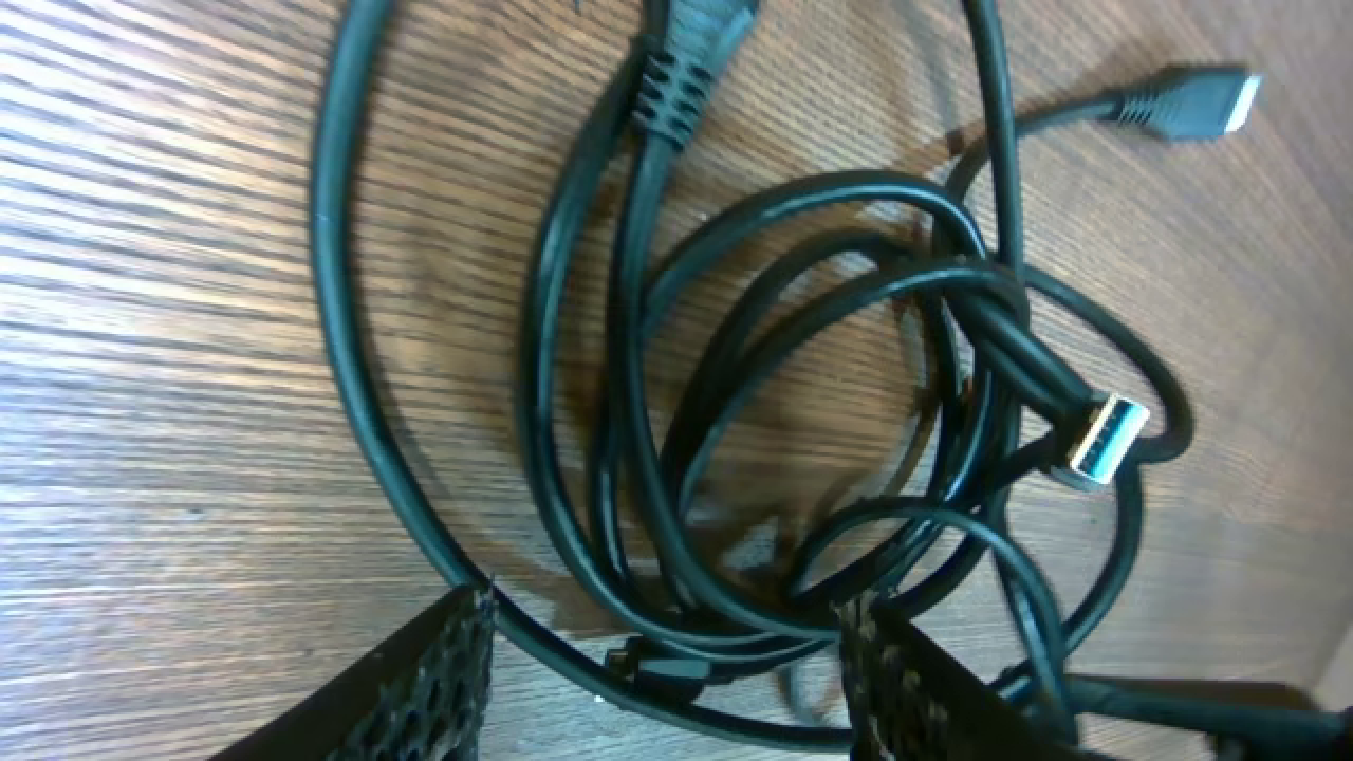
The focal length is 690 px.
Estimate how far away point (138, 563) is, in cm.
10.4
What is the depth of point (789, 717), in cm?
20.9
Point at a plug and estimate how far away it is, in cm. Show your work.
Position in the image: (1191, 104)
Edge pixels: (1186, 67), (1190, 137)
Span in pixels = sqrt((1190 - 1186)^2 + (137 - 67)^2) = 70 px
True span: about 2.0 cm
Distance = focal length * true span / span in pixels = 690 * 2.0 / 70 = 19.7 cm
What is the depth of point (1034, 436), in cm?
23.1
